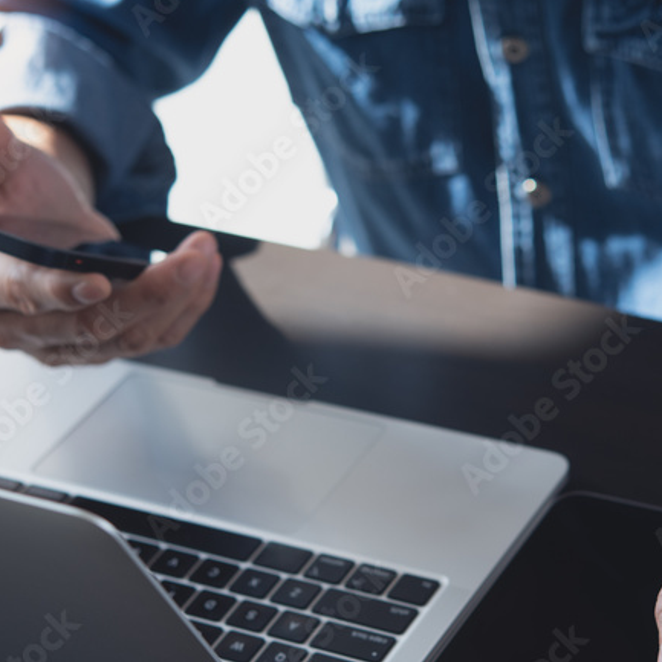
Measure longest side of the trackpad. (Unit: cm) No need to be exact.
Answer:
Maybe 13 cm.
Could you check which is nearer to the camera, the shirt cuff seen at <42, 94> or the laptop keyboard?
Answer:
The laptop keyboard, I think.
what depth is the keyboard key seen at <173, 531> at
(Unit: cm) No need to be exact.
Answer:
86 cm or so.
